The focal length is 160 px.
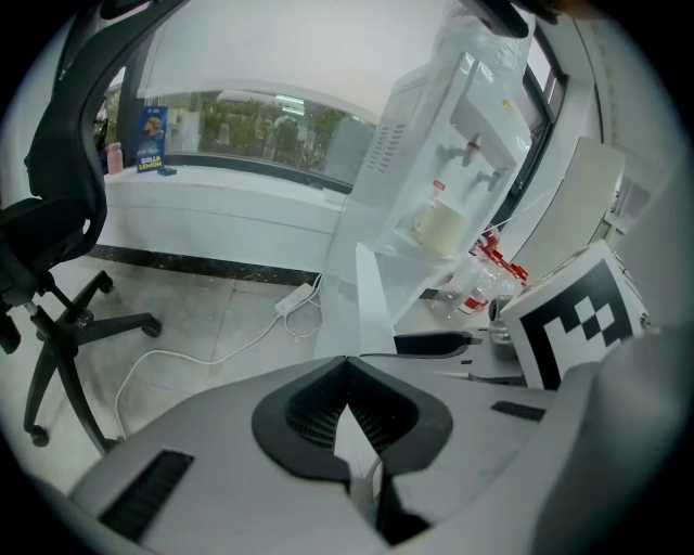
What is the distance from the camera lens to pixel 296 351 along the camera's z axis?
1.684ft

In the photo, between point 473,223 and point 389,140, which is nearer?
point 389,140

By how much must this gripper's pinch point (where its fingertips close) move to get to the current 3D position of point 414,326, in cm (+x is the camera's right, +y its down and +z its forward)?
(35.6, 20.2, 69.5)

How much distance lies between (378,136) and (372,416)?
21.14 inches

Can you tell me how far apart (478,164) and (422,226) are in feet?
0.684

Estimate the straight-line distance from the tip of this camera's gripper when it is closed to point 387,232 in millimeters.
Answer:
263

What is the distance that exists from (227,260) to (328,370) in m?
0.668

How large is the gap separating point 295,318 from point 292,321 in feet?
0.062

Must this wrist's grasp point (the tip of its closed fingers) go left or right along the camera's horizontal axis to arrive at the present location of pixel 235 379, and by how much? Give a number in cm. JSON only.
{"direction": "left", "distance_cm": 32.6}

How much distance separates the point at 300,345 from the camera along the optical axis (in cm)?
53.5

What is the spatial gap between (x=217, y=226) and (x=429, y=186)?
25.10 inches

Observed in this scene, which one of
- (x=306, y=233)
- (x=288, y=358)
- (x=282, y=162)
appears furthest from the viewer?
(x=282, y=162)

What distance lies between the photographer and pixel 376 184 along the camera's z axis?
34.1cm

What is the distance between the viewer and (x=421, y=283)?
1.701ft

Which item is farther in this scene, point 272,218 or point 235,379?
point 272,218

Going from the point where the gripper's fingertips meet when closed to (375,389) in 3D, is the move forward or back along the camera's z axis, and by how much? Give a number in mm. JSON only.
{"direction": "back", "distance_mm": 34}

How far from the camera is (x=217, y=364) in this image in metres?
0.382

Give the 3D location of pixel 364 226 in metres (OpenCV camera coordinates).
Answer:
(0.046, -0.124, 0.374)

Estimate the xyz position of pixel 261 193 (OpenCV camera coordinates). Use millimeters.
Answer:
(-258, -263, 442)

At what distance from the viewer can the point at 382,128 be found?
332 mm

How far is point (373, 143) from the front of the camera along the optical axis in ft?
1.234

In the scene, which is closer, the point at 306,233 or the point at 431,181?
the point at 431,181

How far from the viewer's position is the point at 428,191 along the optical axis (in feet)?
0.966

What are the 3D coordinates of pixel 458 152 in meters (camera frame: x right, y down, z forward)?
(0.219, -0.246, 0.234)

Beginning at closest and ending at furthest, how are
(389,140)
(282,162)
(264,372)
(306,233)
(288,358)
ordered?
(389,140) < (264,372) < (288,358) < (306,233) < (282,162)

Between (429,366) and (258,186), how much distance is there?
632mm

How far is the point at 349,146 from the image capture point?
0.679 metres
